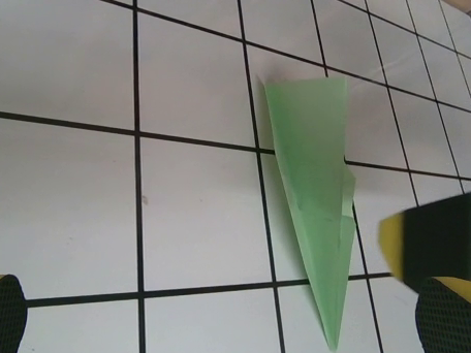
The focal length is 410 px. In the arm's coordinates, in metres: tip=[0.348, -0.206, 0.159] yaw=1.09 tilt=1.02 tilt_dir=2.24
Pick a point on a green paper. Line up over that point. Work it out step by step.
Green paper: at (307, 108)
Where the gripper would land: (57, 317)
Gap right in the image ~ 0.172 m
Gap up in the image ~ 0.165 m
Image right, in the arm's axes = (cos(yaw), sin(yaw)) = (cos(1.09), sin(1.09)) = (0.462, 0.887)
Image up, in the arm's axes = (-sin(yaw), cos(yaw)) = (-0.887, 0.462)
Move = gap right * image right + gap up * image up = 0.172 * (0.462, 0.887) + 0.165 * (-0.887, 0.462) = (-0.067, 0.229) m
New position = tip + move = (0.348, -0.206) + (-0.067, 0.229) = (0.281, 0.023) m
Length of the move = sqrt((-0.067)**2 + 0.229**2) = 0.239 m
Lined up before moving (within 0.02 m)? 0.239 >= 0.02, so no
